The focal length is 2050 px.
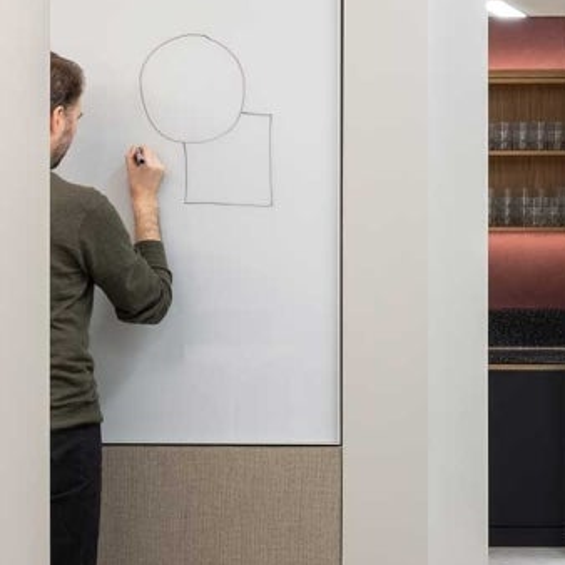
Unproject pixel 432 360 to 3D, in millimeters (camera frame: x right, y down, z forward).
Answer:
(373, 194, 5123)

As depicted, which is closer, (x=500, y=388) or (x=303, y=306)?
(x=303, y=306)

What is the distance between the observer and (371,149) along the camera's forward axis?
199 inches

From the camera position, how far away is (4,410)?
10.4 ft

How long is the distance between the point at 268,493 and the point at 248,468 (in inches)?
3.1

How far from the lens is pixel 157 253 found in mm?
4965

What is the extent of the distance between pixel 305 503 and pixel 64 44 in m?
1.29

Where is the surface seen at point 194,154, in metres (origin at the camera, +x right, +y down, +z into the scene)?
(-0.22, -0.32, 5.12)

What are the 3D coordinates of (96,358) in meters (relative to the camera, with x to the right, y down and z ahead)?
(-0.47, 0.19, 5.15)

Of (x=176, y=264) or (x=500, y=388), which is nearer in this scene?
(x=176, y=264)

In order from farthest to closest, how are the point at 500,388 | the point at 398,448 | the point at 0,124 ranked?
the point at 500,388, the point at 398,448, the point at 0,124

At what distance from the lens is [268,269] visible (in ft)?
16.8

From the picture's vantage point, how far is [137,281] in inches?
188

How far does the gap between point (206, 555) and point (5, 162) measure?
6.90 ft

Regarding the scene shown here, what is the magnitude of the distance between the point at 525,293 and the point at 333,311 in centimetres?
678

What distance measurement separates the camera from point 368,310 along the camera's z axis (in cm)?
506

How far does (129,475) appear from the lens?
5108 millimetres

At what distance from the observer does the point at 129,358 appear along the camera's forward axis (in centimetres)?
514

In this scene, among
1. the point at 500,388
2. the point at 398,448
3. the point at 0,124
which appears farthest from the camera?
the point at 500,388

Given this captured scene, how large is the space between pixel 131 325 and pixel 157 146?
1.48 ft

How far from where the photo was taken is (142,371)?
513 centimetres

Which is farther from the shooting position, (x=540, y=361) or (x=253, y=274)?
(x=540, y=361)

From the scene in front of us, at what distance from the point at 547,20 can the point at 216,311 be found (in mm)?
7891
